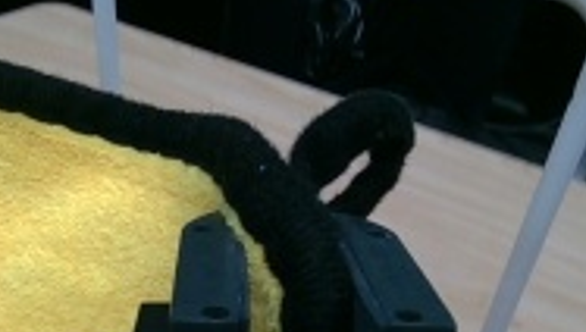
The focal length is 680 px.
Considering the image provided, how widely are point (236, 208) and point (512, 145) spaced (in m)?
1.888

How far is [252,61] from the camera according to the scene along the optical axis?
1.660m

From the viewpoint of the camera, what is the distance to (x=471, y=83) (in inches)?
65.43

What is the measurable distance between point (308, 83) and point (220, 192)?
1.752 meters

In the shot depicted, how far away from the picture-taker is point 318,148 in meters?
0.117

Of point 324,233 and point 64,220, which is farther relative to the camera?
point 64,220

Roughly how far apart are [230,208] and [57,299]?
0.042 m

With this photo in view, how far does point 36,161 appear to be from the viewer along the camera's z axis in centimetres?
13.5

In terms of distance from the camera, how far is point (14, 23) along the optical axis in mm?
598

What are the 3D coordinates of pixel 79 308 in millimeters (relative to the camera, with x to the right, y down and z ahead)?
(-39, 26, 120)

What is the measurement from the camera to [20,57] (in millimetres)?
542

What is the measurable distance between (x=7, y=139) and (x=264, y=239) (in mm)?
71

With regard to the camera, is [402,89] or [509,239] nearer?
[509,239]

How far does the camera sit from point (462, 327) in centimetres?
34.0

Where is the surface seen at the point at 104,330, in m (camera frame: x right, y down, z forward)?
(-0.034, 0.030, 0.119)

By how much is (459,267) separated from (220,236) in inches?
12.06

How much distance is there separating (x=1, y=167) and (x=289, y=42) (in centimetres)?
151.7

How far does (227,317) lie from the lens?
0.074m

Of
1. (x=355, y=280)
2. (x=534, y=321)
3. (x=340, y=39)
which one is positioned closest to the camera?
(x=355, y=280)

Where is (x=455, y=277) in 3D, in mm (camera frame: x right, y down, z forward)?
(88, 61, 375)

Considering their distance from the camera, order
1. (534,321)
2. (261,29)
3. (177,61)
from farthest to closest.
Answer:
1. (261,29)
2. (177,61)
3. (534,321)

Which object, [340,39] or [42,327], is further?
[340,39]

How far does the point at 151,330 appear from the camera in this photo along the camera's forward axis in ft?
0.277
